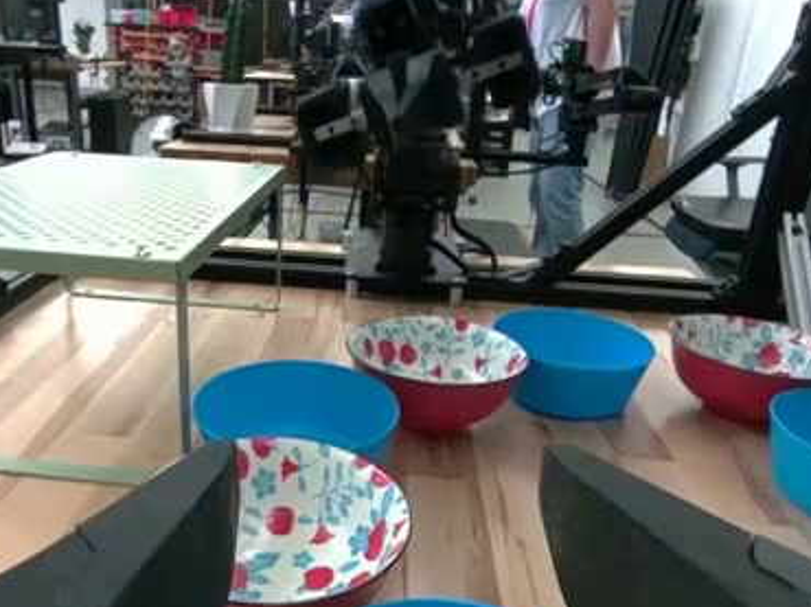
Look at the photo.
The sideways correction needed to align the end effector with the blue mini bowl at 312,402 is 0.028 m left.
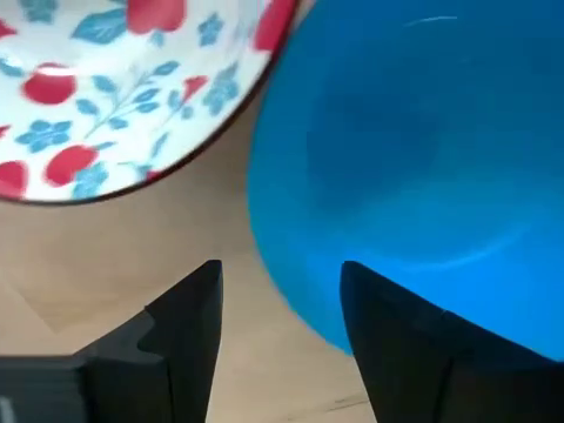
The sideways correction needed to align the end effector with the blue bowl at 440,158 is 0.056 m right.
